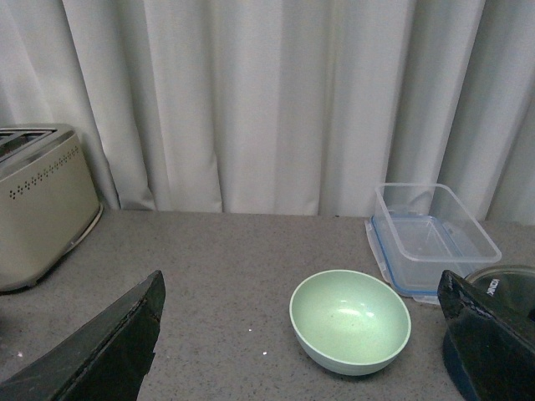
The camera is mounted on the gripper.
Q: Tell me how much farther the gripper must advance to line up with the green bowl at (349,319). (in cm) Return JSON.
A: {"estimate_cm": 22.1}
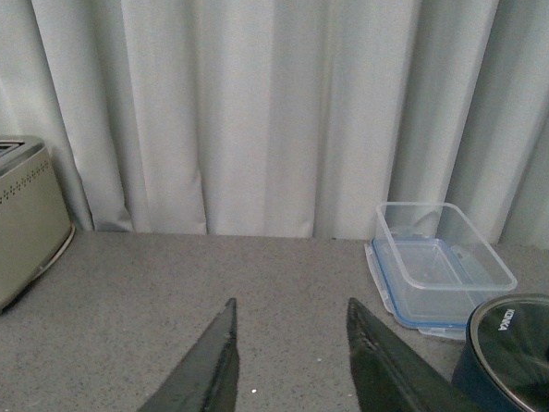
Q: Tell me how much farther the gripper must advance to line up with the dark round lid. (in cm) Return JSON.
A: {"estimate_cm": 20.5}
